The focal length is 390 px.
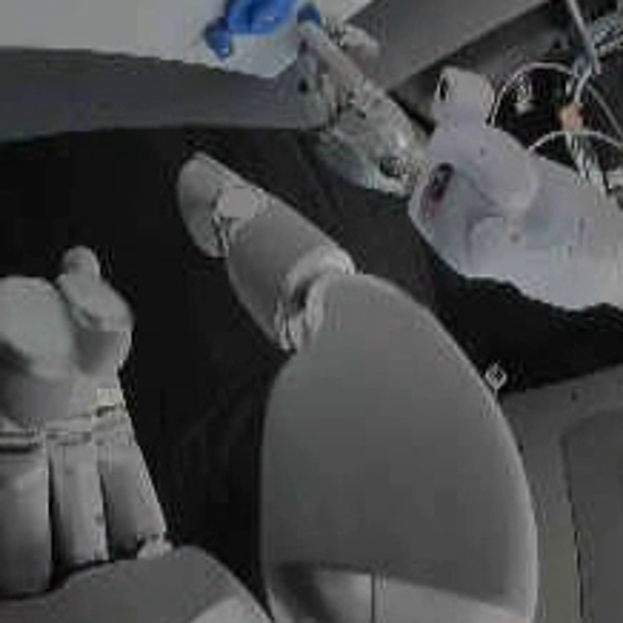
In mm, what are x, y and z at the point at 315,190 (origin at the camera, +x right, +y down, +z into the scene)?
(27, -375, 1502)

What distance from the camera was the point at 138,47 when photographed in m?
0.228

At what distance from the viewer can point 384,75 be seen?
686 mm

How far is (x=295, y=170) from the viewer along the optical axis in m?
1.377

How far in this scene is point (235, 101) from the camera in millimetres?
444

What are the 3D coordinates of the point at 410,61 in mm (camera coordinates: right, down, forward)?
(204, -363, 679)

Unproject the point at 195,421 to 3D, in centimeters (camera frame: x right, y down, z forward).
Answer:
(-22.0, 17.4, 71.6)

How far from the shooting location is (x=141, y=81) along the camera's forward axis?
28.0 centimetres

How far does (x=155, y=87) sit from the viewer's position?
0.997 feet

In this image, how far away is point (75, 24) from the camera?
170mm

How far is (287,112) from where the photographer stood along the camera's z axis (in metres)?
0.591

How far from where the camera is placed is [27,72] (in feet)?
0.588
